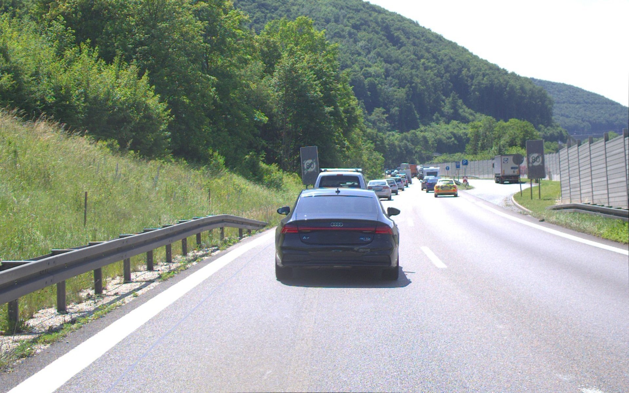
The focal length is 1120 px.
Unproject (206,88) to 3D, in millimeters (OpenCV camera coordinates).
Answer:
(-6087, -5899, 64261)

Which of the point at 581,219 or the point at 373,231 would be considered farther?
the point at 581,219

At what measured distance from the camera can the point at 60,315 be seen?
1334cm

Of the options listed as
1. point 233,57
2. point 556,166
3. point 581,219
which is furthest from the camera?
point 233,57

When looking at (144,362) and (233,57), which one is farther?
(233,57)

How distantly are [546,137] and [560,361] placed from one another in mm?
57698

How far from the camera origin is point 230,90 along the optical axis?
238 feet

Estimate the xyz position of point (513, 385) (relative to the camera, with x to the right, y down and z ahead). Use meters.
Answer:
(1.53, 1.46, 8.53)

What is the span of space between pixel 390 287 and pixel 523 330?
4622mm

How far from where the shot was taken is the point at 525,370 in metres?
9.20

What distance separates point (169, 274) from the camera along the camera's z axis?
1831cm

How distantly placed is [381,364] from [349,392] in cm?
120

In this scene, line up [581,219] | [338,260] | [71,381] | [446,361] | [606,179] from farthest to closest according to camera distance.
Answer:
[606,179] → [581,219] → [338,260] → [446,361] → [71,381]

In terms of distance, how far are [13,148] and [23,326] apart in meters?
20.1

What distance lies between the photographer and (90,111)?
5396cm

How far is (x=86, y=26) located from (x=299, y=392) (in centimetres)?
5994

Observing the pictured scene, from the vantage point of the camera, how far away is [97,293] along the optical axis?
16.2 m

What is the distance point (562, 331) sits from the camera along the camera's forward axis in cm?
1164

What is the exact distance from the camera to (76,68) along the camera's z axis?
55552mm

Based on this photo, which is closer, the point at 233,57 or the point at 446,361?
the point at 446,361

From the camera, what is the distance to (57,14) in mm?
66880

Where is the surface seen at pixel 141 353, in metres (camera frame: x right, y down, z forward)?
(-1.53, 1.43, 10.03)

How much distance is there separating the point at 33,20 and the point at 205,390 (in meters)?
57.0
